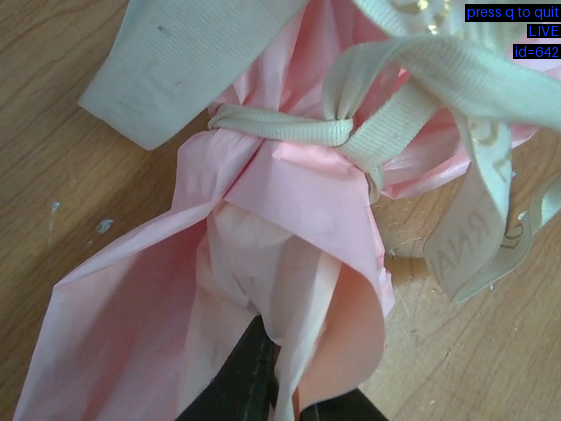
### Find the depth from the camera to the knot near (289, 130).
0.073 m

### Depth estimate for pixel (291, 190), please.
0.068 m

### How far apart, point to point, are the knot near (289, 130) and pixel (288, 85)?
0.015 m

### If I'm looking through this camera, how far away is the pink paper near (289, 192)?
0.067 m

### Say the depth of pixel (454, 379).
0.140 m

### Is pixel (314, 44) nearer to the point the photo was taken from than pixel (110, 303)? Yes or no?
yes

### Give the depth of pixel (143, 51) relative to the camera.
0.077 m

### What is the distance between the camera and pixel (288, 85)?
0.081 m

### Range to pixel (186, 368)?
0.090 m

